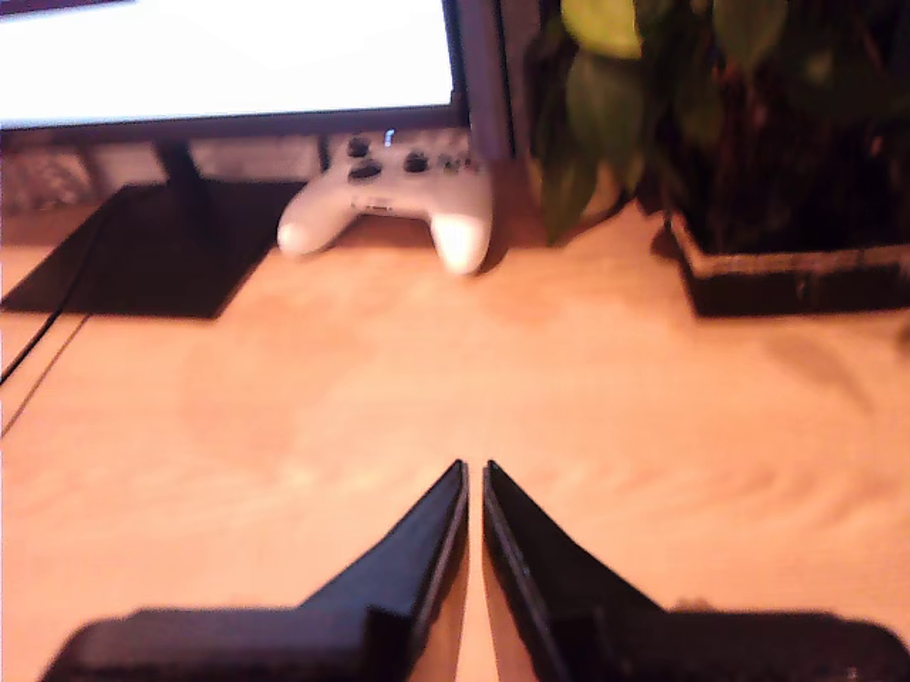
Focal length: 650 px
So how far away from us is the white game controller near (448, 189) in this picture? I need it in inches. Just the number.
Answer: 17.0
